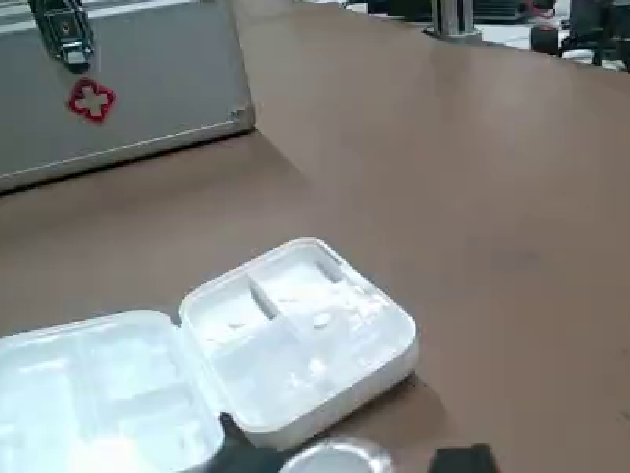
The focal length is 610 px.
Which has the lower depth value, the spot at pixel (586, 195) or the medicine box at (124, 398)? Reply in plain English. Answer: Looking at the spot at pixel (586, 195) and the medicine box at (124, 398), the camera sits closer to the medicine box at (124, 398).
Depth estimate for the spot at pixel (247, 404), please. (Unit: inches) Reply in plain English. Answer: The distance between the lens and the spot at pixel (247, 404) is 8.6 inches.
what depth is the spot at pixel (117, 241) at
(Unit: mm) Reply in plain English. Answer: The distance from the camera to the spot at pixel (117, 241) is 400 millimeters.
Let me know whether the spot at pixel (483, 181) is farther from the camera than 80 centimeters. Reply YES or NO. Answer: NO
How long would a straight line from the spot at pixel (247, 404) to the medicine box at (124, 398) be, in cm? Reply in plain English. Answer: A string stretched from the spot at pixel (247, 404) to the medicine box at (124, 398) would measure 5.0 centimeters.
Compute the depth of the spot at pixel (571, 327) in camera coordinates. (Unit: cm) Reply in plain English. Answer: The spot at pixel (571, 327) has a depth from the camera of 24.8 centimeters.
